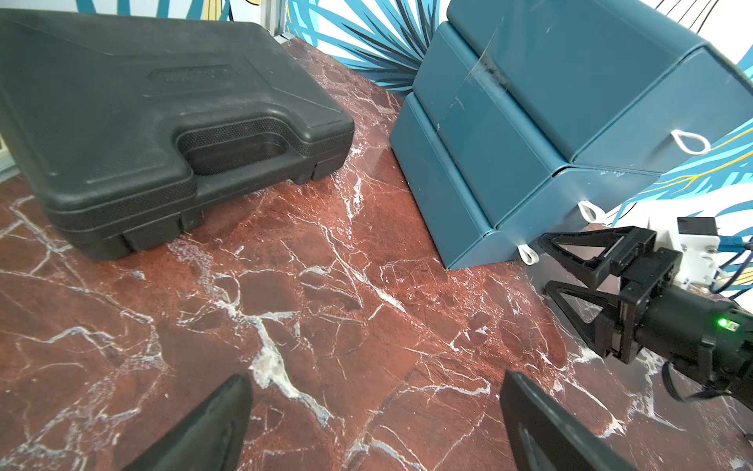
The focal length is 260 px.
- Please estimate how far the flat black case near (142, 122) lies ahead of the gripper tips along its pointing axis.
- 12.9 cm.
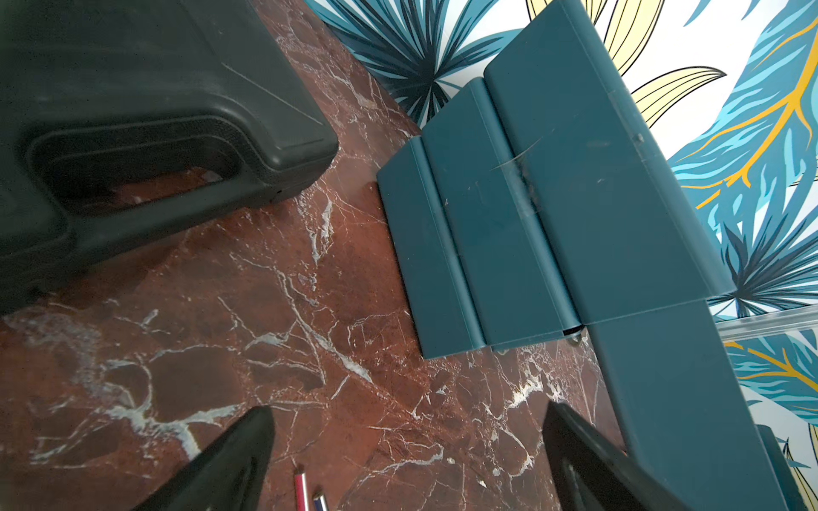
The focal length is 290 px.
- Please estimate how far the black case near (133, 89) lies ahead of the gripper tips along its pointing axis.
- 9.4 cm.
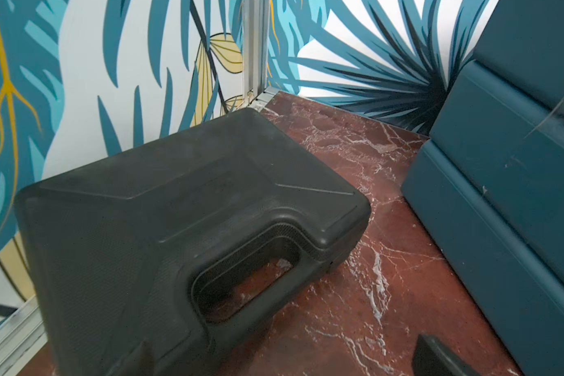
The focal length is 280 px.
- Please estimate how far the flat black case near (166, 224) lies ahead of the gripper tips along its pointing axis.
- 10.7 cm.
